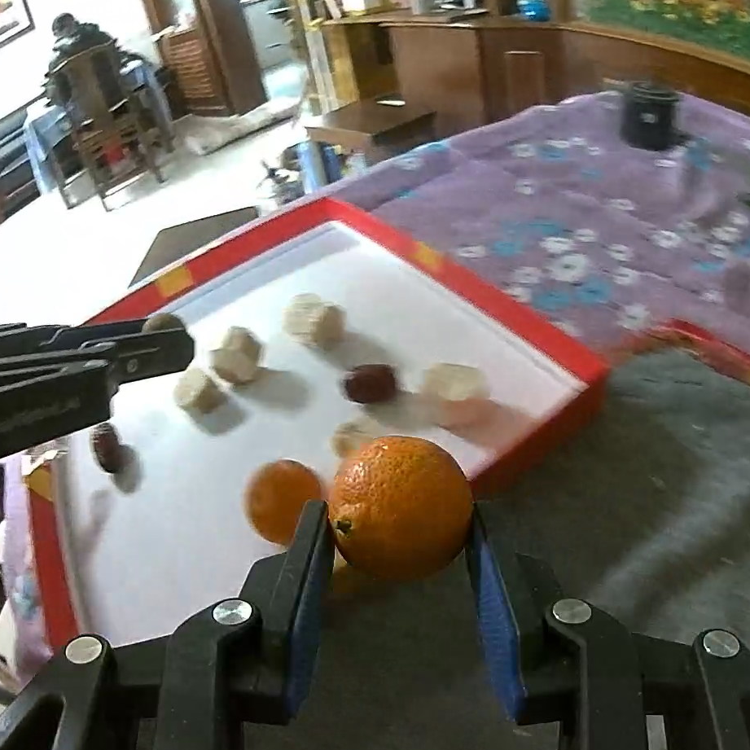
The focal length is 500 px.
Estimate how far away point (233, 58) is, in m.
2.938
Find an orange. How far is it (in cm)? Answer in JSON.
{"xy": [401, 500], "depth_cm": 10.4}
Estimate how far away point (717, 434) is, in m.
0.202
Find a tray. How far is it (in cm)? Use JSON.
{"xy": [134, 551], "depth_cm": 20.6}
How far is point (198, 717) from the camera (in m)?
0.051
